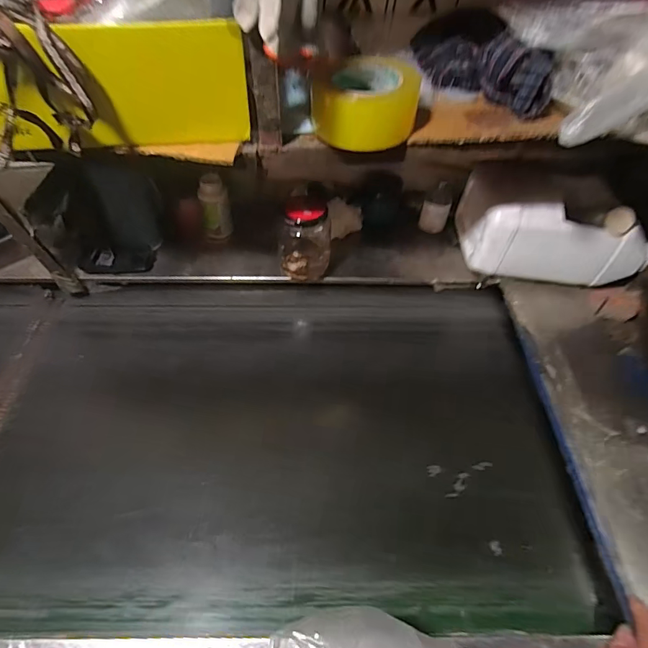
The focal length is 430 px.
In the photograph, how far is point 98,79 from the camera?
1.420ft

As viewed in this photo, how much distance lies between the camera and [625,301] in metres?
0.727

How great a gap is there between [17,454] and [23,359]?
13.8 cm

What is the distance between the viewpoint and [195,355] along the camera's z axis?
66.5 centimetres

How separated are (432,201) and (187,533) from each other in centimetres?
64.1

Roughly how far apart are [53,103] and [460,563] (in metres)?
0.630

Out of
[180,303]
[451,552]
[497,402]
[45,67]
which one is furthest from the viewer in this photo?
[180,303]

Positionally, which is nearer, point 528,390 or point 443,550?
point 443,550

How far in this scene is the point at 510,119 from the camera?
0.517 m

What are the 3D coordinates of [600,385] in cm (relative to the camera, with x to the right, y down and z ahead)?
(43.8, 9.7, 68.8)

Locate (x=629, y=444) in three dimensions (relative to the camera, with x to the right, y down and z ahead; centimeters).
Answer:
(38.5, 15.2, 54.7)

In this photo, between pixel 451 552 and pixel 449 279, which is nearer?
pixel 451 552

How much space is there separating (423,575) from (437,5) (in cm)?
72.4

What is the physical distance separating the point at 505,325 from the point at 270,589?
49.3cm

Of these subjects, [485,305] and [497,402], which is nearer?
[497,402]

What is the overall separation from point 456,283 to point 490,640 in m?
0.494

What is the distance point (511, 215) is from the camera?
64.0 centimetres

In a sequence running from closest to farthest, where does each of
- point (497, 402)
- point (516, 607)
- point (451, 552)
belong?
point (516, 607) → point (451, 552) → point (497, 402)

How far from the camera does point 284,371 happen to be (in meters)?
0.669

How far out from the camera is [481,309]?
0.707m

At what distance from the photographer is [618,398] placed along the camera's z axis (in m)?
0.651

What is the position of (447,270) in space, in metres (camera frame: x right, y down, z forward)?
(0.211, -0.091, 0.745)

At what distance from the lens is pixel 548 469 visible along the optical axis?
0.544 meters
